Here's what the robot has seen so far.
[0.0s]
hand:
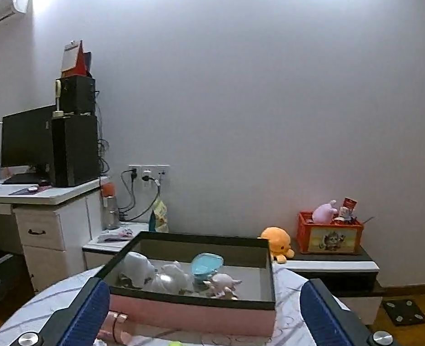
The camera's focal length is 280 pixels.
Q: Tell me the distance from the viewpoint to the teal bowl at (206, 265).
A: Approximately 47 cm.
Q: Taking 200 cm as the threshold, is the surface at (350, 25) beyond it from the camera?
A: Nope.
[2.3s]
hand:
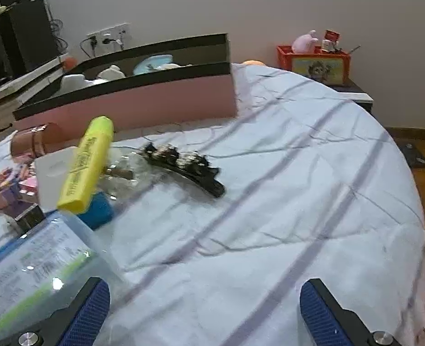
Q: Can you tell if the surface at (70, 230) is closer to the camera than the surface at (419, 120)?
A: Yep.
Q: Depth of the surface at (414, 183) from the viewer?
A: Approximately 18 cm.
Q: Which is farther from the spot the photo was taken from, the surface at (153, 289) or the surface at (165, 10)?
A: The surface at (165, 10).
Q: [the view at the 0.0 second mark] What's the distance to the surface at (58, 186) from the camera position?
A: Approximately 128 cm.
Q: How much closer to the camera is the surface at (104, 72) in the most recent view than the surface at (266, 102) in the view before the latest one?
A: 108 cm.
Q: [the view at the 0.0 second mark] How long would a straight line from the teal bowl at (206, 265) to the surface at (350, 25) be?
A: Approximately 154 cm.
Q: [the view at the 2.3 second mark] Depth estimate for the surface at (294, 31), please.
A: Approximately 125 cm.
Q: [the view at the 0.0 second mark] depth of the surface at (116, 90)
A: Approximately 152 cm.
